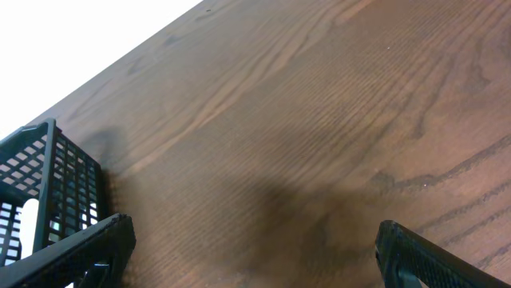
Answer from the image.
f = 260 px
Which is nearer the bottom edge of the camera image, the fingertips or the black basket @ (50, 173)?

The fingertips are closer to the bottom edge than the black basket @ (50, 173).

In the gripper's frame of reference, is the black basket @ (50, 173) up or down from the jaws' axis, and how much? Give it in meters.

It's 0.054 m down in the gripper's frame.

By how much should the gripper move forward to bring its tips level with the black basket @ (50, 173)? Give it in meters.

The black basket @ (50, 173): 0.134 m.

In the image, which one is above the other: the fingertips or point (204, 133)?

Point (204, 133) appears above the fingertips in the image.

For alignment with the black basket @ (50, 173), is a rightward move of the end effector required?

no

